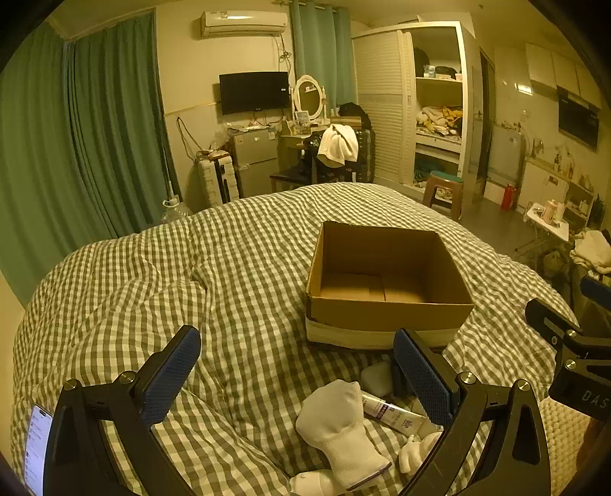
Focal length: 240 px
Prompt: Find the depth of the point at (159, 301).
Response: Around 352 mm.

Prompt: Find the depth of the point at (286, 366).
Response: Around 302 mm.

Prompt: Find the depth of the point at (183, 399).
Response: Around 228 mm.

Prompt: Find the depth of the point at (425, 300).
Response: Around 386 mm.

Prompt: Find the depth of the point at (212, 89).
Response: Around 1742 mm.

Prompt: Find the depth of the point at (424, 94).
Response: Around 1891 mm.

